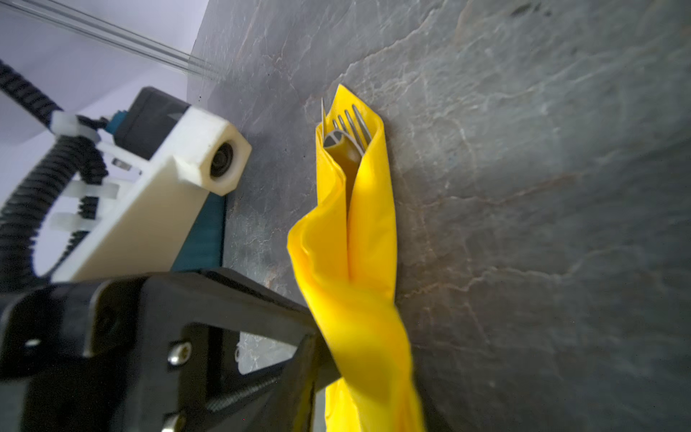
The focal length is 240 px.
- Does the spoon bowl at pixel [342, 144] lie within 120 mm of the gripper's fingertips in a direct line?
= Yes.
- Should the gripper move to the right or to the left in order to line up with the napkin at pixel [370, 231]?
= right
- Moving 10 mm along the pointing direction, do the gripper's fingertips overshoot the napkin at pixel [370, 231]?
= No.
- Compared to the spoon bowl at pixel [342, 144], which way vertically is the napkin at pixel [370, 231] in the image, down or up?
= down
